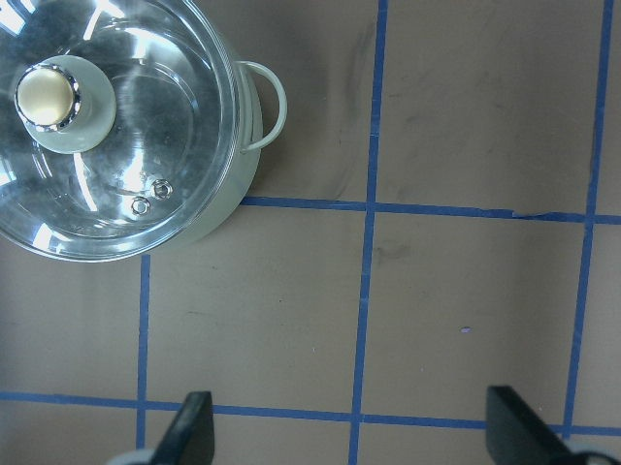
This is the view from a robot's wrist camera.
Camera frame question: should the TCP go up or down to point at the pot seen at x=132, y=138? Up.
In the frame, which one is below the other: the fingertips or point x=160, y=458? Point x=160, y=458.
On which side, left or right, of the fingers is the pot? Left.
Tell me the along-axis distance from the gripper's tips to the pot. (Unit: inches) 8.5 inches.
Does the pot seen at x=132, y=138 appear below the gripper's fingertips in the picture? No.
